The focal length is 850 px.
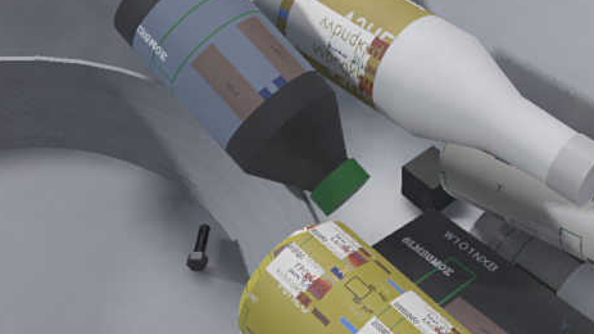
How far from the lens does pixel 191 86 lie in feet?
1.378

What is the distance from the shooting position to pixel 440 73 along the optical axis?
0.407 metres

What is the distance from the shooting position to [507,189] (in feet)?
1.589

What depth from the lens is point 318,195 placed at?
0.421m

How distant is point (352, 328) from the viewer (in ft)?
1.057

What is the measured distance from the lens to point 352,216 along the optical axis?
597 mm

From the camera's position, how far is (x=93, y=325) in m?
0.407

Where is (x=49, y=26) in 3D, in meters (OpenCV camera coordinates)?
(-0.149, -0.086, 0.531)

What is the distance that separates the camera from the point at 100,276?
16.81 inches

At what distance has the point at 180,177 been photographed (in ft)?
1.584
